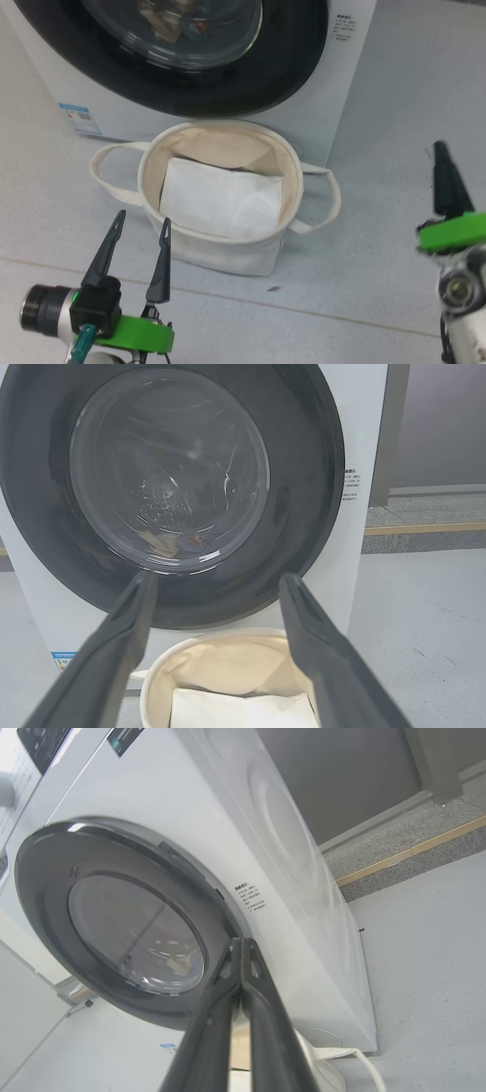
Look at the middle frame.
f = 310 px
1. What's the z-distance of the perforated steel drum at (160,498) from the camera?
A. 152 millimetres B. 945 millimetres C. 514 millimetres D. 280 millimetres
C.
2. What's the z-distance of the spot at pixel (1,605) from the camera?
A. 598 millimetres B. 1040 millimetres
B.
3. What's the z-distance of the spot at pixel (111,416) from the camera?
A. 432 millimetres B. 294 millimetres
A.
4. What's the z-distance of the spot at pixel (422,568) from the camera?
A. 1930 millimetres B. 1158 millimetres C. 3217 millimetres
B.
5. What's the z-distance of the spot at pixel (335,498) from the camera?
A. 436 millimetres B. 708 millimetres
A.
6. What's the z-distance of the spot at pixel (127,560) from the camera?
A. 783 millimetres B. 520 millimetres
B.
